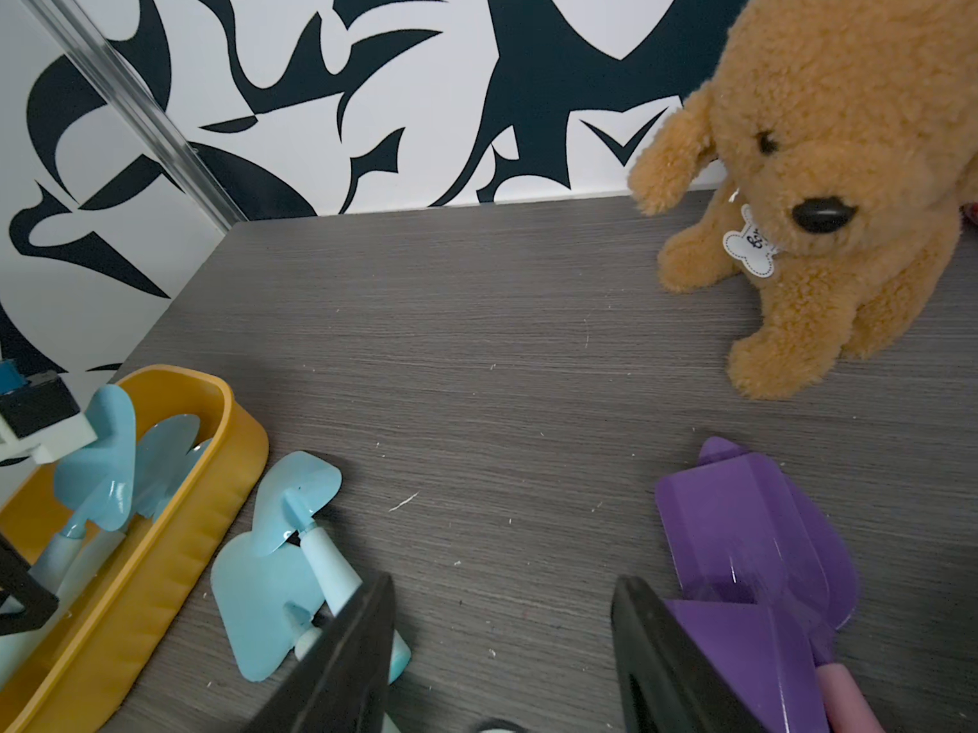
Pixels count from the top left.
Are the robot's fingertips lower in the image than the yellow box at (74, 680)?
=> No.
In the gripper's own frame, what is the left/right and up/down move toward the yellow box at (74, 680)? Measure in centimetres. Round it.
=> 26 centimetres to the left and 18 centimetres down.
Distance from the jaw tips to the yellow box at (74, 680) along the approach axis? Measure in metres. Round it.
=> 0.08 metres.
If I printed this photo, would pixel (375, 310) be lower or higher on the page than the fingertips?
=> Higher.
